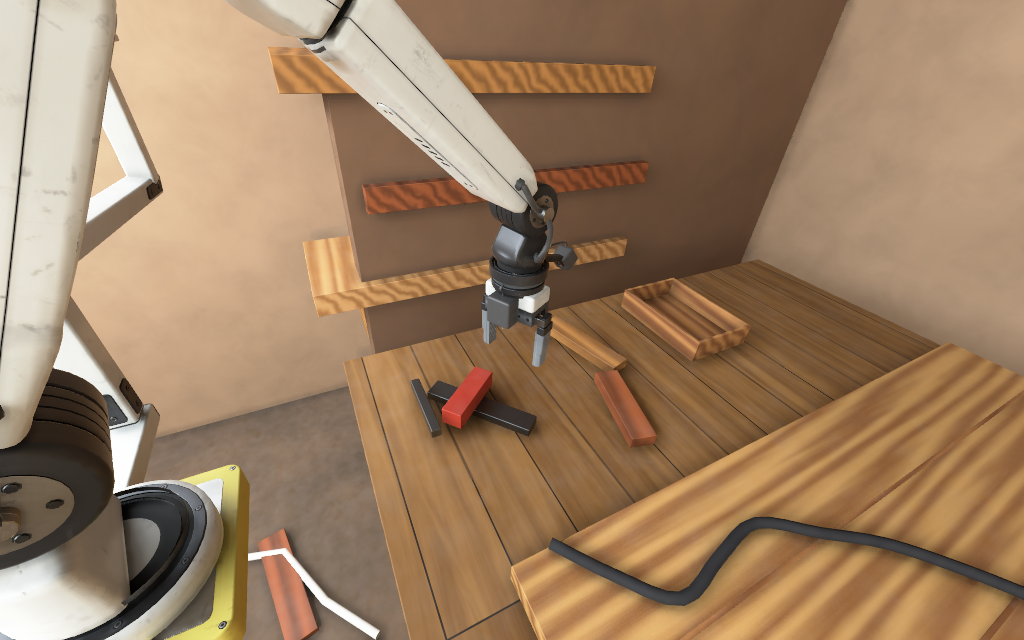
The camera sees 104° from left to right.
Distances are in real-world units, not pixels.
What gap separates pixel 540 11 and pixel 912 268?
5.232 feet

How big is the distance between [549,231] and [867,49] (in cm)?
186.4

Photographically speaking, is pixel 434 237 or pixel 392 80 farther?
pixel 434 237

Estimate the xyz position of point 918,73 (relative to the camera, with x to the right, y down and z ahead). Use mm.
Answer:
(1373, -832, 1368)

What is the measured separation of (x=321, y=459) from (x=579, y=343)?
3.959 feet

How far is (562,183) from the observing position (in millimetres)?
1285

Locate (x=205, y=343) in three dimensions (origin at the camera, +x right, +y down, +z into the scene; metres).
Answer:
(-1.149, 0.088, 1.519)

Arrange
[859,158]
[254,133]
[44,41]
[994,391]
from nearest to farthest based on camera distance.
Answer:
[44,41], [994,391], [254,133], [859,158]

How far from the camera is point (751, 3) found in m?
1.282

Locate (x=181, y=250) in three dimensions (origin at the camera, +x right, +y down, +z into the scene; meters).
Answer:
(-1.084, -0.228, 1.329)

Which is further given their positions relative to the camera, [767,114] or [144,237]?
[767,114]

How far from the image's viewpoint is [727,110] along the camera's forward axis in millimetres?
1473

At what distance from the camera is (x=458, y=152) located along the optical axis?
1.023 feet

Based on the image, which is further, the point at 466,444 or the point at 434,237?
the point at 434,237

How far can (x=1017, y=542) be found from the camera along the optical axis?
1.940ft

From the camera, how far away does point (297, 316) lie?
1.623m

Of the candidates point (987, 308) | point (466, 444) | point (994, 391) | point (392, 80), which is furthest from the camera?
point (987, 308)

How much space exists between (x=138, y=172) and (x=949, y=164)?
2146mm

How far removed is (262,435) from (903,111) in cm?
269.4

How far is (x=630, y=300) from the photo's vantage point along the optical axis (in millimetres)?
1094

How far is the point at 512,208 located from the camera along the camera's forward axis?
1.237 feet

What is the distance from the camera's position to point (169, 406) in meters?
1.583

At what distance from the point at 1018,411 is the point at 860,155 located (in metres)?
1.148
